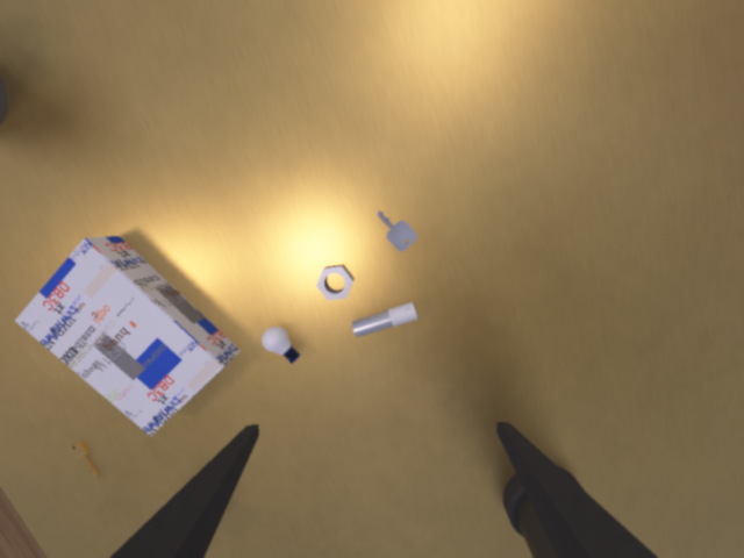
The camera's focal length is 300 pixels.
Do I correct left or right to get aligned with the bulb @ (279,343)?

left

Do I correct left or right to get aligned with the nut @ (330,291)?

left

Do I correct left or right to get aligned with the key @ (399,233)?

right

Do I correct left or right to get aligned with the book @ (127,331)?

left

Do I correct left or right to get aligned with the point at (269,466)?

left

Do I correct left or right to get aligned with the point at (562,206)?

right

